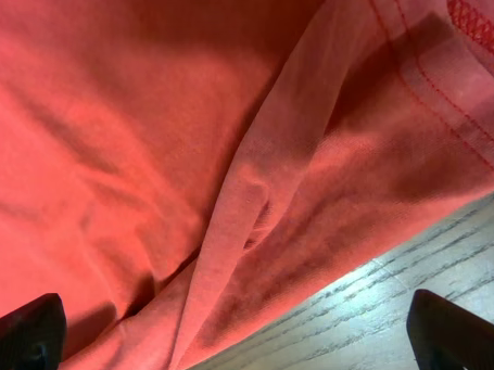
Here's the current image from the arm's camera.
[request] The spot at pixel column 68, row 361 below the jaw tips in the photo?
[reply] yes
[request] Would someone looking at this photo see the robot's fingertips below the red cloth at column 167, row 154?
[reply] yes
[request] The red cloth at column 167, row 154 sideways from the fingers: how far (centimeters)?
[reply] left by 3.0 centimeters
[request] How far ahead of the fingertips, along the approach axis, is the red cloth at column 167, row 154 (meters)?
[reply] around 0.079 meters
